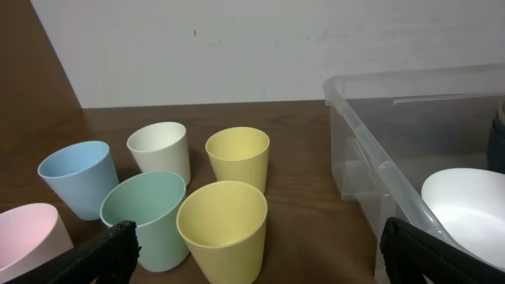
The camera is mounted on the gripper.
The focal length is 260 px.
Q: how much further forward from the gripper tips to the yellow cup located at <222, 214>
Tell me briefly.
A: Looks like 0.135m.
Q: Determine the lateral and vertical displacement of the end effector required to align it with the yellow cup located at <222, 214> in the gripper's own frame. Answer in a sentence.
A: You'd move 0.033m left and 0.111m down.
